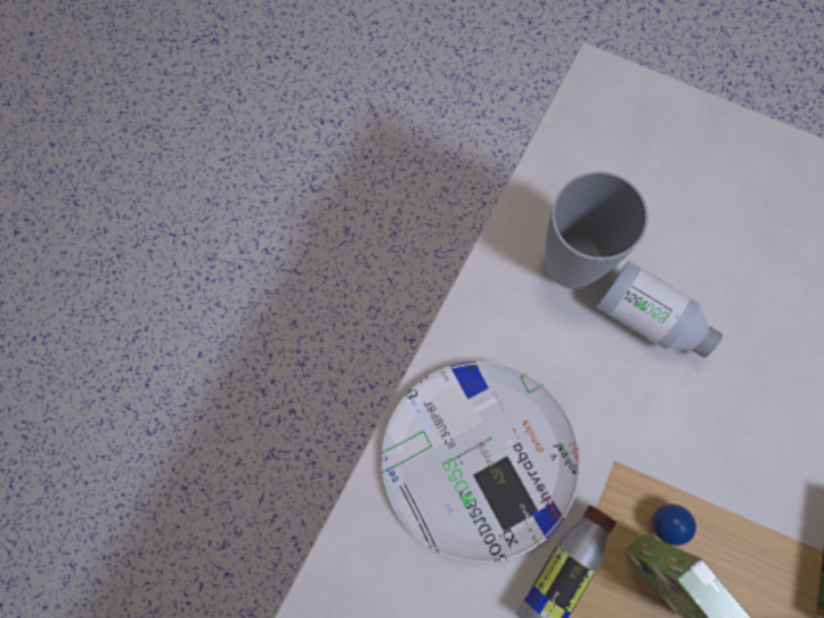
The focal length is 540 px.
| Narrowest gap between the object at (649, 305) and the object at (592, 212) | 0.9 cm |
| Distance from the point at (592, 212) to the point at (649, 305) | 11.1 cm |
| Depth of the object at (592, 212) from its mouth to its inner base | 11.1 cm |
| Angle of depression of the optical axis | 73° |
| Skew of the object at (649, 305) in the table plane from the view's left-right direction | 35° |
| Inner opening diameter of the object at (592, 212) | 8.0 cm |
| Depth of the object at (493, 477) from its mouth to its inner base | 1.2 cm |
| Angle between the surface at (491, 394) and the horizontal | 0° |
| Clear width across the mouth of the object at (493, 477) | 19.9 cm |
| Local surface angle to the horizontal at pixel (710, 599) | 0° |
